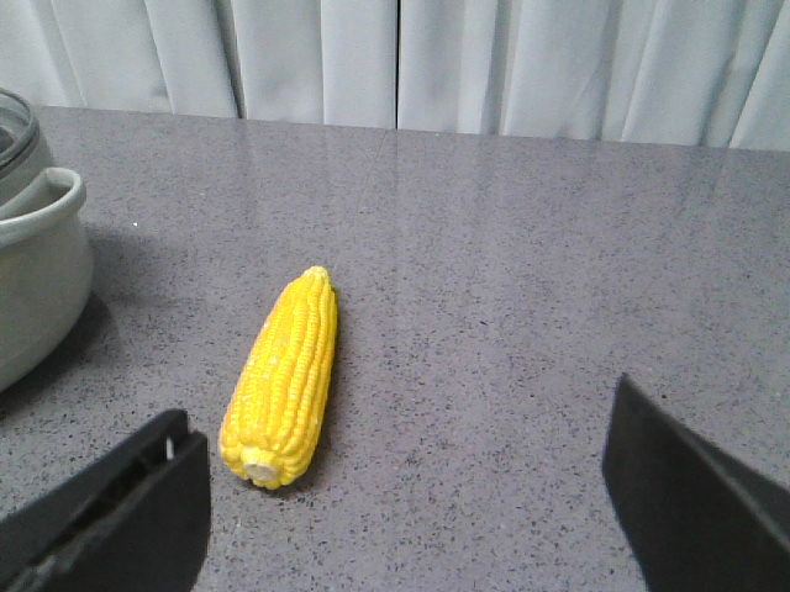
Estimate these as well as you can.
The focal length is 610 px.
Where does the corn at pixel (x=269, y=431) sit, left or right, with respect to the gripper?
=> To line up with the corn at pixel (x=269, y=431), the gripper must shift left.
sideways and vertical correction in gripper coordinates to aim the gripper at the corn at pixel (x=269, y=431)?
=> Aligning the claw with the corn at pixel (x=269, y=431) in the end effector's frame takes 6.5 cm left and 10.6 cm down.
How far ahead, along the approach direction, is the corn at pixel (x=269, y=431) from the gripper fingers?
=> The forward distance from the fingertips along the tool axis to the corn at pixel (x=269, y=431) is 16.0 cm.
